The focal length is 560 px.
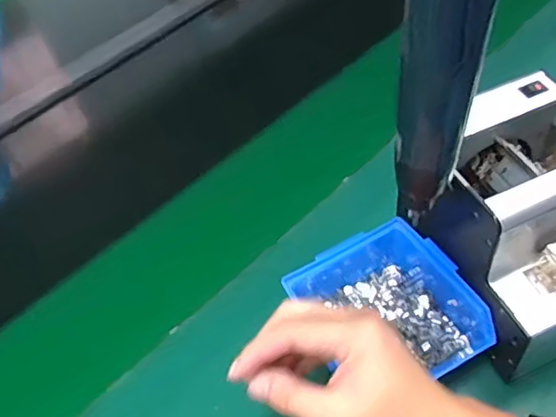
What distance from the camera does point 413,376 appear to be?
31.0 centimetres

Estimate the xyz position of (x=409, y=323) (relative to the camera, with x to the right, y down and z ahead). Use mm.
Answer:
(114, 100, 469)

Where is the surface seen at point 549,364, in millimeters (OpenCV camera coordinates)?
(225, 129, 439)

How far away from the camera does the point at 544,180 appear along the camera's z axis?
0.408 metres

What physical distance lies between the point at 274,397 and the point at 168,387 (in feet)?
0.649

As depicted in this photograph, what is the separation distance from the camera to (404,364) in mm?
312

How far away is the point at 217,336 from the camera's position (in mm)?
507

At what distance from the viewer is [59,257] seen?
1734 mm

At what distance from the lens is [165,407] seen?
0.484m

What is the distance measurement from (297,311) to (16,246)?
61.36 inches

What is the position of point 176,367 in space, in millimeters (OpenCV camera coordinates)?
(-90, 143, 494)

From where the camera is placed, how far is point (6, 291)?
5.632 ft

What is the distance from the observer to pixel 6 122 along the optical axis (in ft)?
2.721

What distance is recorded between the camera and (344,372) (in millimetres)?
308

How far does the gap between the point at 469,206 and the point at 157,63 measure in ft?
4.087
